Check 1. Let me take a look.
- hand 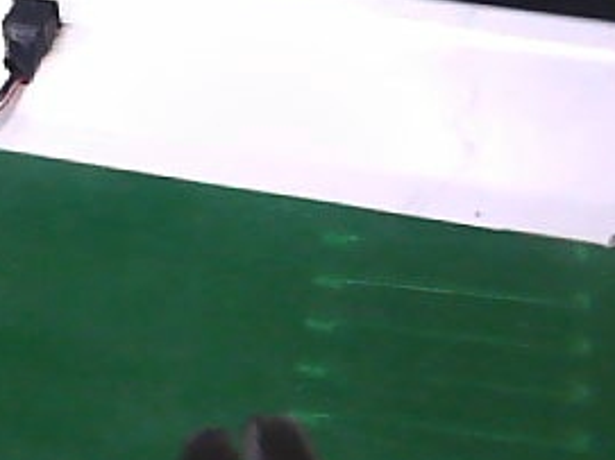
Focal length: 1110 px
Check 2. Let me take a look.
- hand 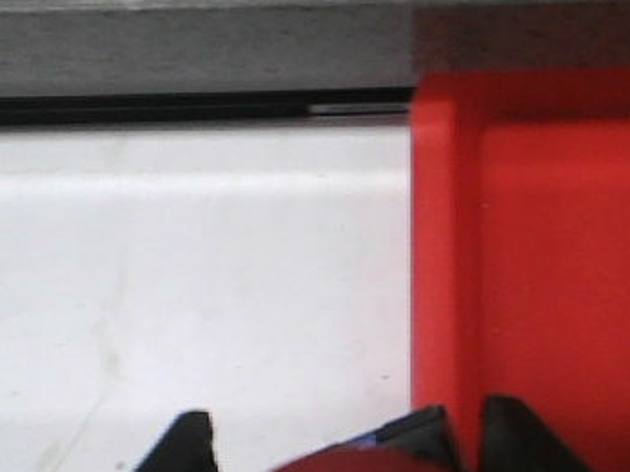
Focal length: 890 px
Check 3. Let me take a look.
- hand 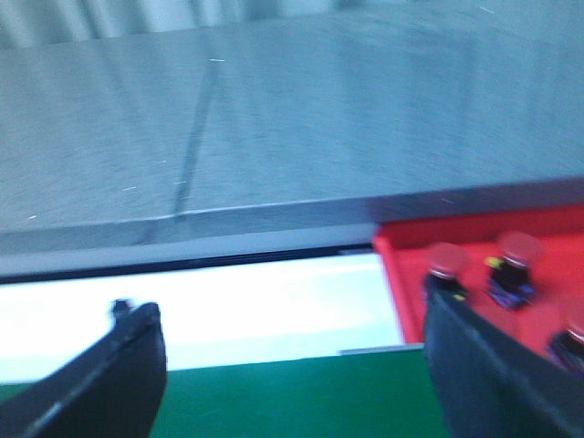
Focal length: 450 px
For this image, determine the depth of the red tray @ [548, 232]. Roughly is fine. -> About 51 centimetres
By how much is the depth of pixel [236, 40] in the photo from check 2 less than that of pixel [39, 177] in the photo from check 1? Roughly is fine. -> 10 centimetres
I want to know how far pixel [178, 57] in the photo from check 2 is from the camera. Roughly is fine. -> About 26 centimetres
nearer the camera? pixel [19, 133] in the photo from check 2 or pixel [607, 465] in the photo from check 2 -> Pixel [607, 465] in the photo from check 2
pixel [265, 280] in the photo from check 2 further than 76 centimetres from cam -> No
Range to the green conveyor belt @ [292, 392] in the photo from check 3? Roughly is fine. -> About 34 centimetres
